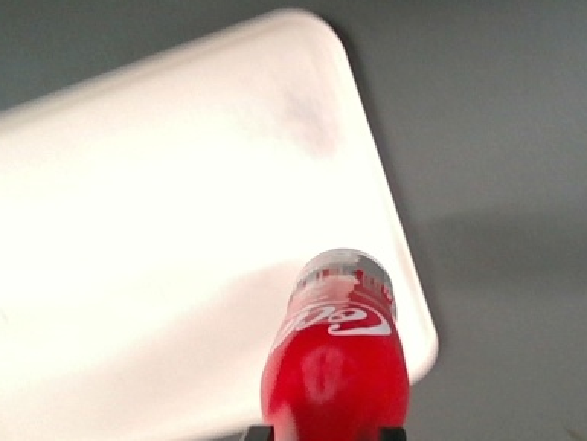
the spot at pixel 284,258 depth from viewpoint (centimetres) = 42.5
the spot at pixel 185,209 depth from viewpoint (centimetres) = 42.7
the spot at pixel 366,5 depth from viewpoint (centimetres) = 38.4
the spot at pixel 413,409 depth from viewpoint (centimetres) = 43.9
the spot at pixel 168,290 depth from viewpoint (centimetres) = 44.2
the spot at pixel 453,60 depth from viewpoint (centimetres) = 38.3
